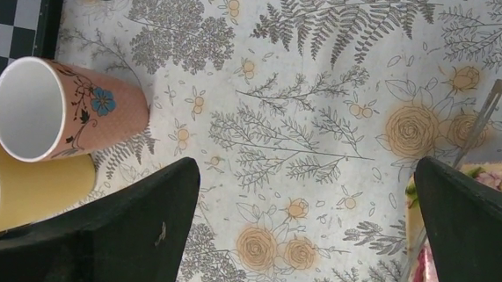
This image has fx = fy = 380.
If the mug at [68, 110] is the target, which direction of camera turn would worsen the aim, left or right?
Answer: right
To separate the mug from the gripper, is it good advice to move the mug toward the camera image's left?
Answer: yes
